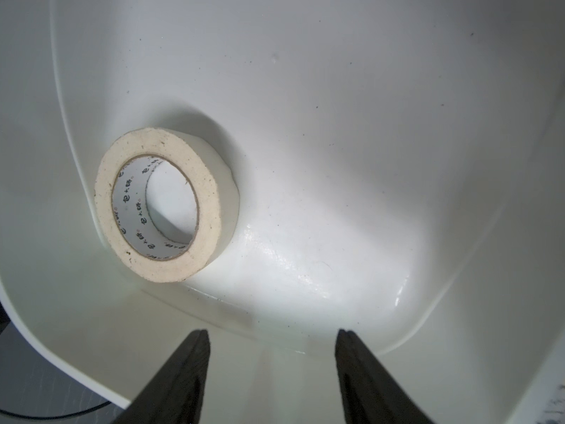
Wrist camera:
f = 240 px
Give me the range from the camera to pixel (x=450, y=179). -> around 16.8cm
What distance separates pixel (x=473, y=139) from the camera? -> around 16.1cm
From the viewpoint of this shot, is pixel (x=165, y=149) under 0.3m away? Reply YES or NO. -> YES
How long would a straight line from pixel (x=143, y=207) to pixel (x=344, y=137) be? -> around 18.2cm
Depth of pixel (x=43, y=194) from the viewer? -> around 18.3cm
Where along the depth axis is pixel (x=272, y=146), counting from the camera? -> around 18.6cm
